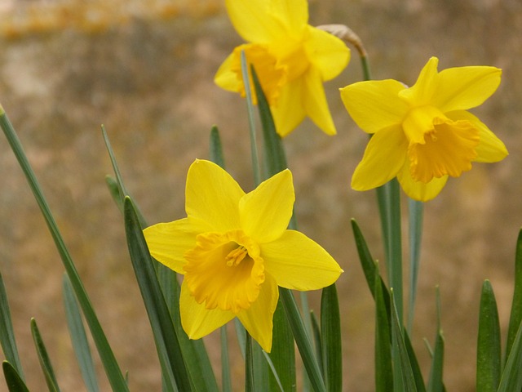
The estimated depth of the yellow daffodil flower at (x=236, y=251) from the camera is 43 centimeters.
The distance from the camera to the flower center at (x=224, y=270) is 45 centimeters.
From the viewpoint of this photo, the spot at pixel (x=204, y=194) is 42 centimeters away.
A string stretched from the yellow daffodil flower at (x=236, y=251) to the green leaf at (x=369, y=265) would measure 11 centimeters.
